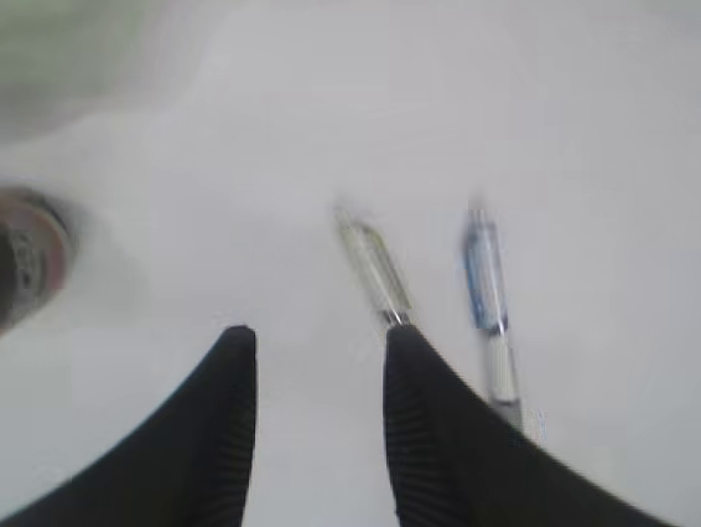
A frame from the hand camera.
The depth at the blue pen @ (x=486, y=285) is 27.9 centimeters.
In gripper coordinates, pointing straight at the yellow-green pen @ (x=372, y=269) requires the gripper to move down.
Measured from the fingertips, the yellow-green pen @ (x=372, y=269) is 15.5 centimeters away.
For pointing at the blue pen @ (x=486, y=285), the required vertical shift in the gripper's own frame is down.
